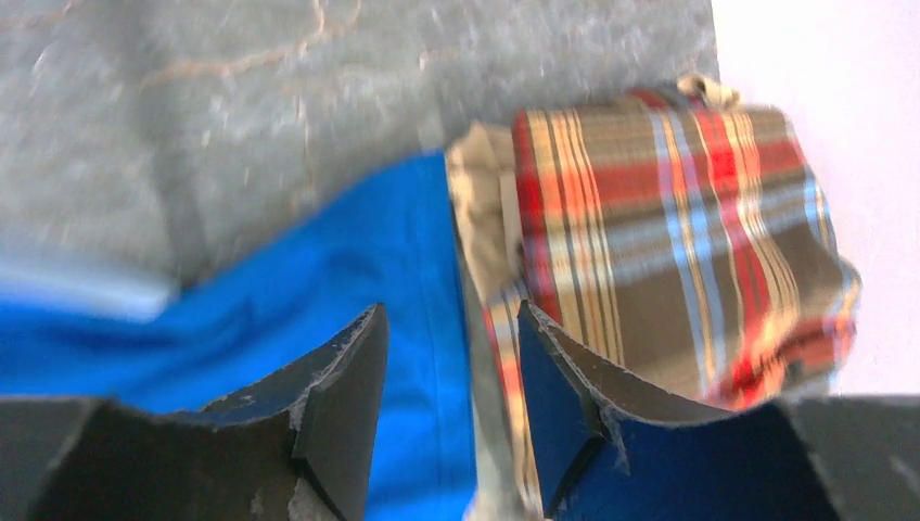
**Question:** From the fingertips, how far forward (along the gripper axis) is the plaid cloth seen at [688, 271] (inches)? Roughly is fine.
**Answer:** 2 in.

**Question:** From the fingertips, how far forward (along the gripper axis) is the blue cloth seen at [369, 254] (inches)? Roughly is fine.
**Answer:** 3 in.

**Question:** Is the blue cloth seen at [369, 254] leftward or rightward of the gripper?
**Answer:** Left.

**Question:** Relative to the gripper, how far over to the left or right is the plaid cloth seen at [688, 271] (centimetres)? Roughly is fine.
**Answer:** 11 cm to the right.

